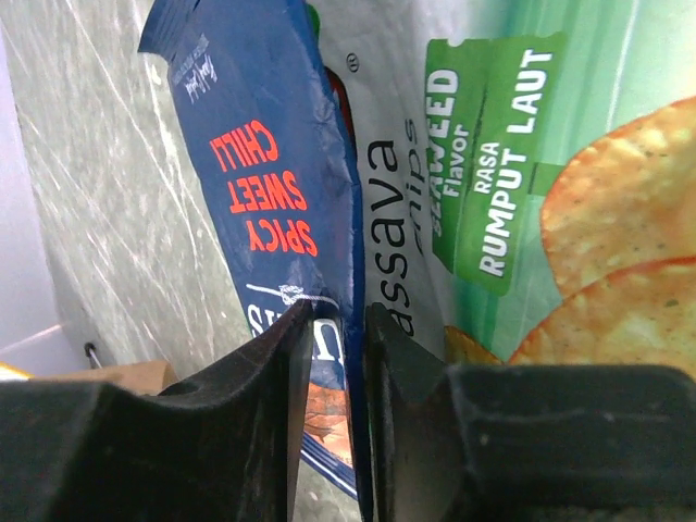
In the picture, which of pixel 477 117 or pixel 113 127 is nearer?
pixel 477 117

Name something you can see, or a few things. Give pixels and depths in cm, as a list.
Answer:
- green packet (522, 185): 8.1 cm

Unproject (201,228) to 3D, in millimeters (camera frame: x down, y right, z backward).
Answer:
(-17, -90, -249)

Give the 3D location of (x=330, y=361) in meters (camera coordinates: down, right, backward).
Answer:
(0.036, -0.009, -0.150)

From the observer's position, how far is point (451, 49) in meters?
0.090

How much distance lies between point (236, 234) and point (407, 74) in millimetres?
93

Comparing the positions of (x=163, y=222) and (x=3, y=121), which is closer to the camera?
(x=163, y=222)

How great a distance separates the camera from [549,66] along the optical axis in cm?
7.6

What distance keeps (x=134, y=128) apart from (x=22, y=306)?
26.00 inches

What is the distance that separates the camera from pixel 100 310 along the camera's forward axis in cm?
51.8

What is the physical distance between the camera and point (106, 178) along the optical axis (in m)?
0.333

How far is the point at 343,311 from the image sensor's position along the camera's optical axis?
5.08 inches

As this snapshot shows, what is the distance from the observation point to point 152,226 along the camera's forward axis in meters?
0.301

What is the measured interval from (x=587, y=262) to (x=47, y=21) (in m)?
0.384

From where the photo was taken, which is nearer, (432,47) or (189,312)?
(432,47)

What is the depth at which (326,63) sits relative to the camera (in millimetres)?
136

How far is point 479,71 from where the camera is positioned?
8.6cm

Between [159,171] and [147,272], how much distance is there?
0.116m
